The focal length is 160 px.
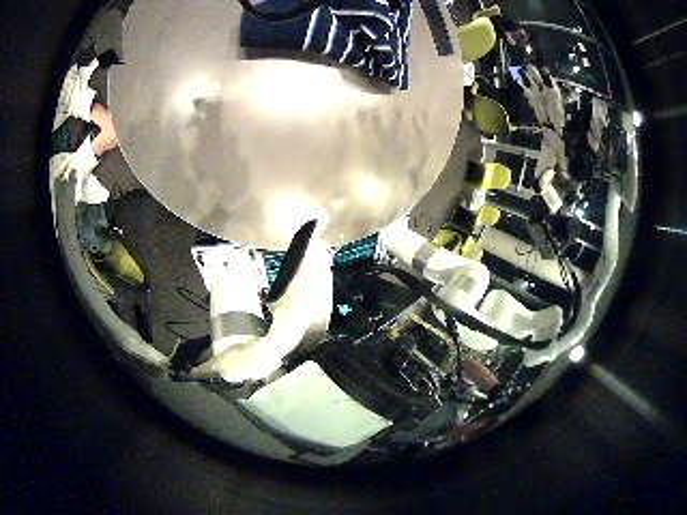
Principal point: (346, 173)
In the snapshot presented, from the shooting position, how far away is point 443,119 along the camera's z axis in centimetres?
41.7

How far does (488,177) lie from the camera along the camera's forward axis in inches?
87.16

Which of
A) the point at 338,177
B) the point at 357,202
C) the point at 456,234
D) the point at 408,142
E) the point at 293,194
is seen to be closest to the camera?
the point at 293,194

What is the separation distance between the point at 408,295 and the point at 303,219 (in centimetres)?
37.1

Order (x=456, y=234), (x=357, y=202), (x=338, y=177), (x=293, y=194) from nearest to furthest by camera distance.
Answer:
(x=293, y=194), (x=338, y=177), (x=357, y=202), (x=456, y=234)

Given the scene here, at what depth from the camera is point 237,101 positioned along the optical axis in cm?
16.5

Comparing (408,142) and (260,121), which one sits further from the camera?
(408,142)

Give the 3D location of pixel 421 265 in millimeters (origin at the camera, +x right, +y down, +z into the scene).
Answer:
(195, 235, 360)

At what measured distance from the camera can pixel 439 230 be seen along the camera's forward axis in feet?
8.103

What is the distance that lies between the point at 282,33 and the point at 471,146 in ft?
10.760

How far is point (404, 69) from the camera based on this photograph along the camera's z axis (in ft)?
0.800

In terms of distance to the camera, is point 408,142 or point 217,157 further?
point 408,142

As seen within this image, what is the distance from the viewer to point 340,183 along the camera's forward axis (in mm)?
277

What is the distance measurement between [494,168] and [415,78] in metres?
3.158

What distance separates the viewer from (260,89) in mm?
177

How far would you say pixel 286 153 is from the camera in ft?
0.710

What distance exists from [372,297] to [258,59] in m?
0.574

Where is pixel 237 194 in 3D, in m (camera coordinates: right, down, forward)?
(-0.145, 0.028, 0.191)

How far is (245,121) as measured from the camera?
17.8 centimetres

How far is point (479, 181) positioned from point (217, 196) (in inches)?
126.39

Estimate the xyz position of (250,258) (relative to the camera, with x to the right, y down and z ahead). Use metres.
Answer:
(-0.187, 0.166, 0.265)

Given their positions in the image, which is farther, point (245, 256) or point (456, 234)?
point (456, 234)

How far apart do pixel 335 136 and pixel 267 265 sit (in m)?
0.299
